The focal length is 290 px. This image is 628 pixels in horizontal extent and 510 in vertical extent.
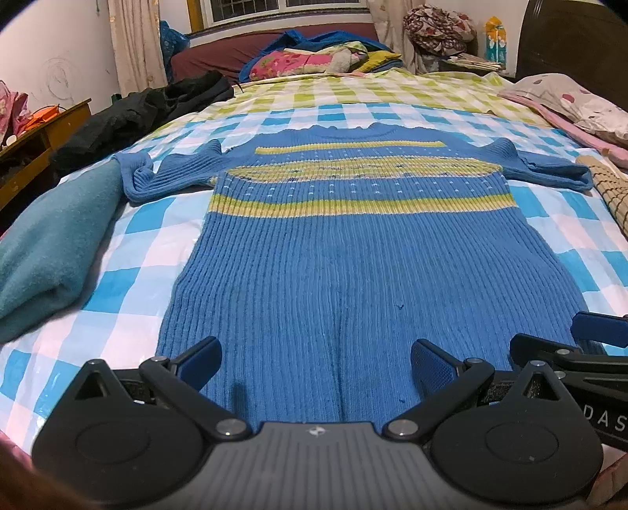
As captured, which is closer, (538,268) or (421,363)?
(421,363)

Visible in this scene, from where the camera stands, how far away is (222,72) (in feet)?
5.644

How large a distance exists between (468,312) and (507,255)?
0.081 meters

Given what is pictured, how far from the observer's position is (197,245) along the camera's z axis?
9.72 inches

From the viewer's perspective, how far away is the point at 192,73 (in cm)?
171.8

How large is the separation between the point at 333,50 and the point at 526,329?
1939 millimetres

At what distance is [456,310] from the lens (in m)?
0.181

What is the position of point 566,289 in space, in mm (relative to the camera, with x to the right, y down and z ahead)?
(207, 14, 178)

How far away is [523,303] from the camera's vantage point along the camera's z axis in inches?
6.97

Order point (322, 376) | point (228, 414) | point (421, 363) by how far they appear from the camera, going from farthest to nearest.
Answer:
point (322, 376), point (421, 363), point (228, 414)

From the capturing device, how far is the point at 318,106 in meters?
0.607

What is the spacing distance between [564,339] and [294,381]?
0.629 ft

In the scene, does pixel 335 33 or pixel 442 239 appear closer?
pixel 442 239

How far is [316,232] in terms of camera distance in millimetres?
251

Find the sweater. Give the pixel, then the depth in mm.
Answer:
(361, 275), 211 mm

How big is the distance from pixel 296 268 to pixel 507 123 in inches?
27.91

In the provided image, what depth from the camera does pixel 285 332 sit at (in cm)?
18.0

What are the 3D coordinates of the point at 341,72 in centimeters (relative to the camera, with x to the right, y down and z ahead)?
(14.5, -117.6, 142.9)
